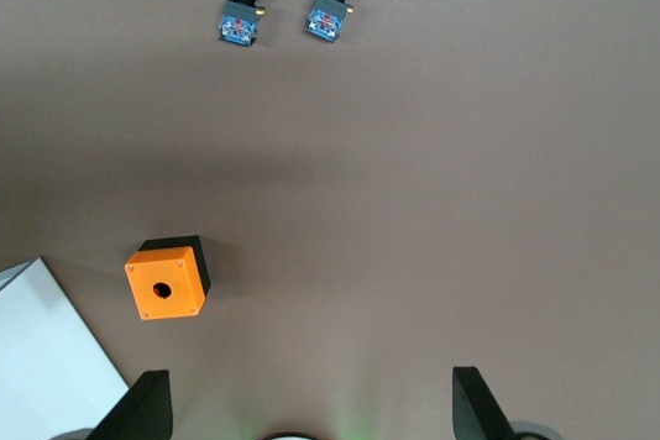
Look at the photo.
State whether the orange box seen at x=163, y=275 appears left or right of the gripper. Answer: Left.
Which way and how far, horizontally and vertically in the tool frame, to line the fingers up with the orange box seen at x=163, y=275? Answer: It's 196 mm left and 71 mm down.
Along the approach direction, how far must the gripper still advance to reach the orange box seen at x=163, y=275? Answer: Still 390 mm.
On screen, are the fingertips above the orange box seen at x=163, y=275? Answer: No.
